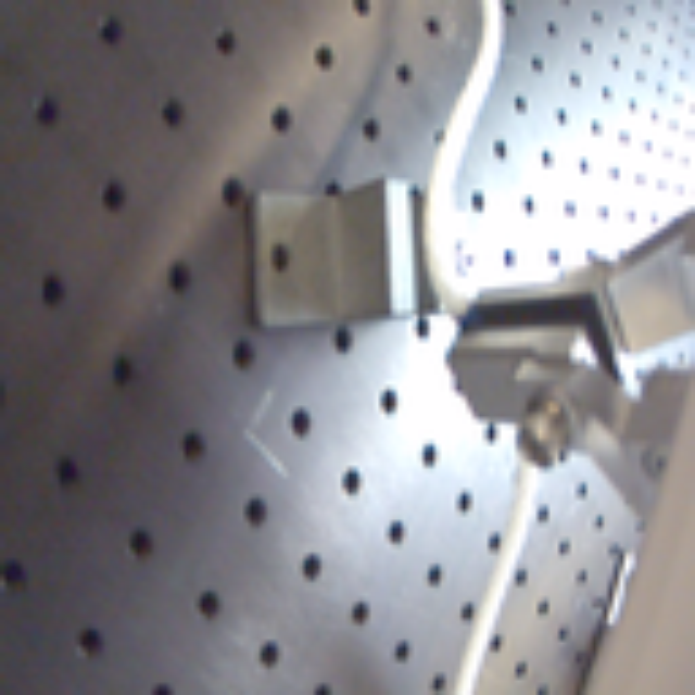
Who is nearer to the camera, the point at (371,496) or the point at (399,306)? point at (399,306)
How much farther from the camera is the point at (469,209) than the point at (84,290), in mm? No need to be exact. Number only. 85
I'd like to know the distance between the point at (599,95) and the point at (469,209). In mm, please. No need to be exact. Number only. 133
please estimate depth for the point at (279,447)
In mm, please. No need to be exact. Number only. 168
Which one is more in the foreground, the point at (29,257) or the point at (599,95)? point at (29,257)
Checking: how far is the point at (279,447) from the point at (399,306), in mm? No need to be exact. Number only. 47
